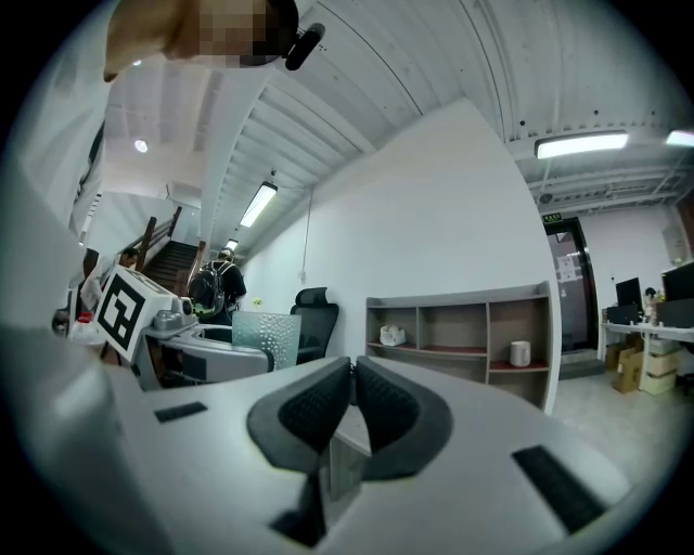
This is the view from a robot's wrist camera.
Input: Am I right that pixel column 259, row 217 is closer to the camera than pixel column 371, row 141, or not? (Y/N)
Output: N
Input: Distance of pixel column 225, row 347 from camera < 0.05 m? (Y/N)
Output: N
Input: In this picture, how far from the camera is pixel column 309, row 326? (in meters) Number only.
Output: 1.29
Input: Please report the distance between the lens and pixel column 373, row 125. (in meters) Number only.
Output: 1.24
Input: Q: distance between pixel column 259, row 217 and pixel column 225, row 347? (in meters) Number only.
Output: 3.40
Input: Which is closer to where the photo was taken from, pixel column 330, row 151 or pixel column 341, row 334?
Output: pixel column 341, row 334
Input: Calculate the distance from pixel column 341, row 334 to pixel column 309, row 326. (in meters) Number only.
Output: 0.27
